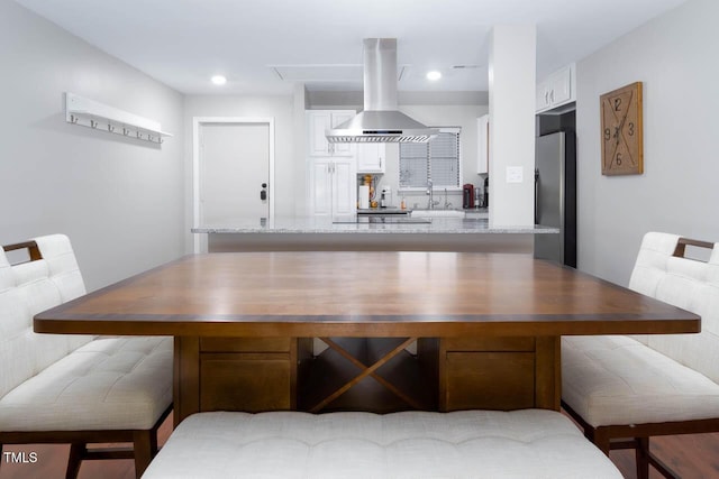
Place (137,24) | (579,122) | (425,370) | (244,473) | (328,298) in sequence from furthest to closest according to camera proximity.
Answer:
(579,122), (137,24), (425,370), (328,298), (244,473)

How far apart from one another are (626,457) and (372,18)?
3065 millimetres

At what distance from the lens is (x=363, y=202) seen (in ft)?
20.3

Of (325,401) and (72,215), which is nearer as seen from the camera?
(325,401)

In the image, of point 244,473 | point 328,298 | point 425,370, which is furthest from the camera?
point 425,370

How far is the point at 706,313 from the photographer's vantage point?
1396 millimetres

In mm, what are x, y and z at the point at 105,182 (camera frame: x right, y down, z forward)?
(-2250, -507, 4422)

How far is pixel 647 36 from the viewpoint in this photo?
370cm

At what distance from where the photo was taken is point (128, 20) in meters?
3.63

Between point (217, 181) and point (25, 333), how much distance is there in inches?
206

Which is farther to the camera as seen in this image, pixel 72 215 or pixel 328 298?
pixel 72 215

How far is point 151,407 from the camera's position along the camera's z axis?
1.27m

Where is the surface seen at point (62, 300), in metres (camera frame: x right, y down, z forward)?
(-0.95, 0.19, 1.61)

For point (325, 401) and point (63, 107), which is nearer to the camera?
point (325, 401)

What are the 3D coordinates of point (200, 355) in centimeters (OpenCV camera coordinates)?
(-43, 31, 134)

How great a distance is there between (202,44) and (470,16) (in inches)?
86.9

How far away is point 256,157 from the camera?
6355mm

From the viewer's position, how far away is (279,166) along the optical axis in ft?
20.8

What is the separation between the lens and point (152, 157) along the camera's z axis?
541 cm

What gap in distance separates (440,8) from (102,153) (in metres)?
3.08

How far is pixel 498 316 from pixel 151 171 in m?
5.08

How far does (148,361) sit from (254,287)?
0.42 metres

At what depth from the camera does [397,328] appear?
1.01m
